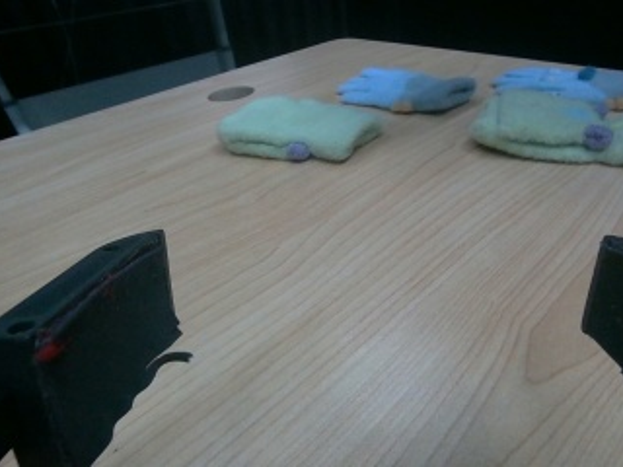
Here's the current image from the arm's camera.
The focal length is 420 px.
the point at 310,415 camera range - 14.2 cm
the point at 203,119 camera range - 39.9 cm
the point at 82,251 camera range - 24.0 cm
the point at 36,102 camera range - 142.5 cm
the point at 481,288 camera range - 17.8 cm
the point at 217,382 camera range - 15.7 cm
